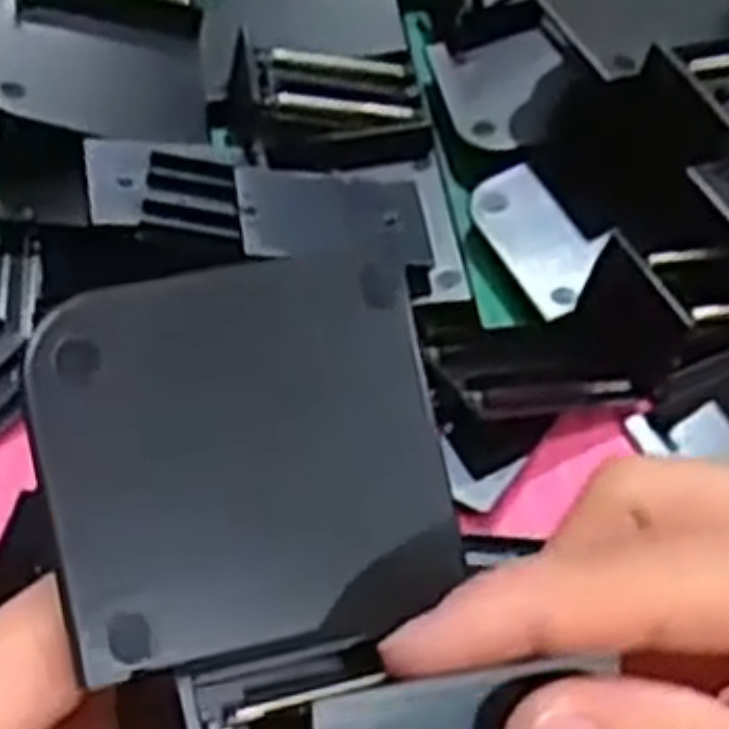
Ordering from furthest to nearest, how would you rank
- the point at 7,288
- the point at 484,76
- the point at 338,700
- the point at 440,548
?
the point at 484,76
the point at 7,288
the point at 440,548
the point at 338,700

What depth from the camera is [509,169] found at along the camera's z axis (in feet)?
1.411

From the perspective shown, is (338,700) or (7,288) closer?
(338,700)

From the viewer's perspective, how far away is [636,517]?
22.4 cm

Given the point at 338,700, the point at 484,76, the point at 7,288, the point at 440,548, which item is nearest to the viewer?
the point at 338,700

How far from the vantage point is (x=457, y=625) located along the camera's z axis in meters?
0.200

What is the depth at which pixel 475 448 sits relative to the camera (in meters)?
0.359

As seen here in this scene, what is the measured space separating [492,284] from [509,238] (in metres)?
0.015

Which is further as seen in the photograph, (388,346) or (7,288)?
(7,288)

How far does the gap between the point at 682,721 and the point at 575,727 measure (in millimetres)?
16

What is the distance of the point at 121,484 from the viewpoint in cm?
20.6

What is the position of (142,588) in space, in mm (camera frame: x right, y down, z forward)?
(-34, 34, 204)

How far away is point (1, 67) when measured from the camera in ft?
1.365

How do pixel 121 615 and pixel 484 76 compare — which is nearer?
pixel 121 615

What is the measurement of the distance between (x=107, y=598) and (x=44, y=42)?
10.86 inches

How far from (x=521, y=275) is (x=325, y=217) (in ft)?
0.206

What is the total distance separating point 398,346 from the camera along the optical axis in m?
0.234

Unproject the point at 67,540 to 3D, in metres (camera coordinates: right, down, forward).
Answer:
(-0.044, 0.026, 0.199)

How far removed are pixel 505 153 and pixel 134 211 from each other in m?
0.125

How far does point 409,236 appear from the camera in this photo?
0.399m

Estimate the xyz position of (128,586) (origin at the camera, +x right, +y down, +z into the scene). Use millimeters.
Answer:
(-36, 34, 203)

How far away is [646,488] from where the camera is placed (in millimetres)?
227

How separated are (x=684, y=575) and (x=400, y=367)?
0.204 feet
